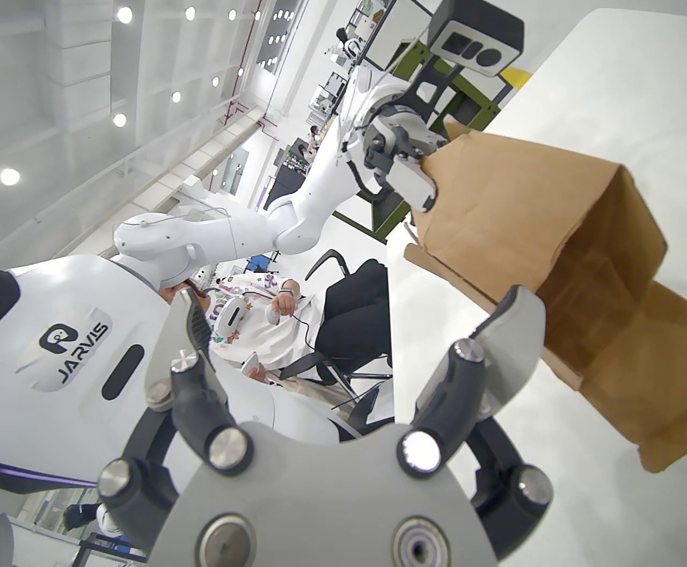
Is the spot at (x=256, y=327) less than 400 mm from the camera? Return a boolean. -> False
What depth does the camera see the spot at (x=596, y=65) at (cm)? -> 31.5 cm
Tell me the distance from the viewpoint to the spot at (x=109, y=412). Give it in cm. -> 27.4 cm
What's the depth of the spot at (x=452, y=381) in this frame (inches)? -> 2.8 in
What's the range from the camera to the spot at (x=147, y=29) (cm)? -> 355.3 cm
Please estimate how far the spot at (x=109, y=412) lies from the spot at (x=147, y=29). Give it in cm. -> 575.2 cm
